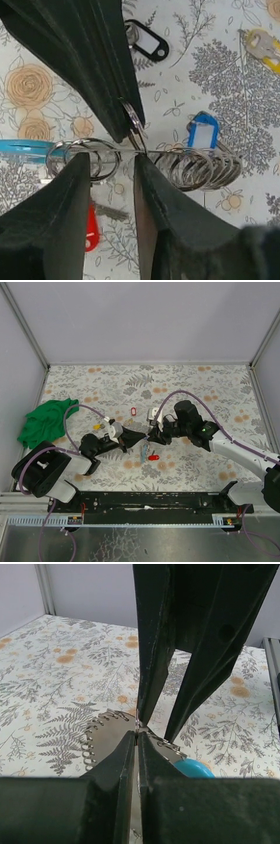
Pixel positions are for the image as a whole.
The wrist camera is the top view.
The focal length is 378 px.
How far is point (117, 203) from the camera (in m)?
0.30
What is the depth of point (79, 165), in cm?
12.7
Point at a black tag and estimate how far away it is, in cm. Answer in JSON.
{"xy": [147, 40], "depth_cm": 32.7}
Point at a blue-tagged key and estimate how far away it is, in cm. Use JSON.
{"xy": [201, 132], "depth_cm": 31.0}
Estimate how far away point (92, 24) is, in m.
0.13
